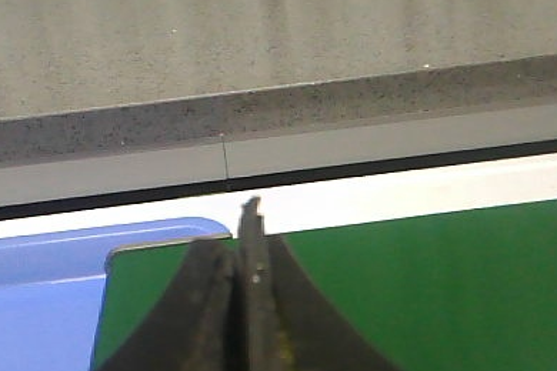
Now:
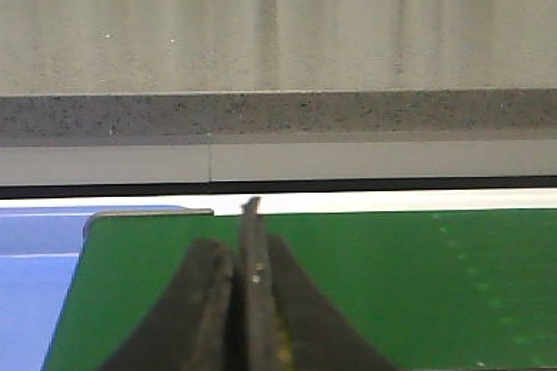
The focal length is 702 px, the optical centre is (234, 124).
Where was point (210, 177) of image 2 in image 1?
[228, 174]
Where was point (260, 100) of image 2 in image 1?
[270, 96]
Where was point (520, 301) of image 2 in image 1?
[549, 316]
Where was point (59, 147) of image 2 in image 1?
[73, 162]
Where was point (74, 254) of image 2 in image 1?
[100, 280]
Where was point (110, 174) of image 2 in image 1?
[127, 182]
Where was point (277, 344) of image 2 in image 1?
on the gripper
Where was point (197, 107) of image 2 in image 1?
[207, 109]
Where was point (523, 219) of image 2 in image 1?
[547, 213]
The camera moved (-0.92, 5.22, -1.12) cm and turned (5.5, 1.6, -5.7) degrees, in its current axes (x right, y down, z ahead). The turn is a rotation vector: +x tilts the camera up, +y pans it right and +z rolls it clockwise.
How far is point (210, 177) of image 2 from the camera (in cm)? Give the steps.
In image 1: (228, 174)
Lens distortion: small
Without the rotation = (228, 174) rotated by (-5.5, -1.6, 5.7) degrees = (200, 241)
Shift in y = 241 - 177 = 64 px
Pixels from centre = 241 - 124 = 117 px
Depth = (focal length * move down - pixels from centre * move ahead) / shift = (702 * 5.22 - 117 * (-1.12)) / 64 = (3664.44 - (-131.04)) / 64 = 3795.48 / 64 = 59.3 cm
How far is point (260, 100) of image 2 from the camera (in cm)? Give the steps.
In image 1: (270, 96)
Lens distortion: small
Without the rotation = (270, 96) rotated by (-5.5, -1.6, 5.7) degrees = (250, 166)
Shift in y = 166 - 100 = 66 px
Pixels from centre = 166 - 124 = 42 px
Depth = (focal length * move down - pixels from centre * move ahead) / shift = (702 * 5.22 - 42 * (-1.12)) / 66 = (3664.44 - (-47.04)) / 66 = 3711.48 / 66 = 56.2 cm
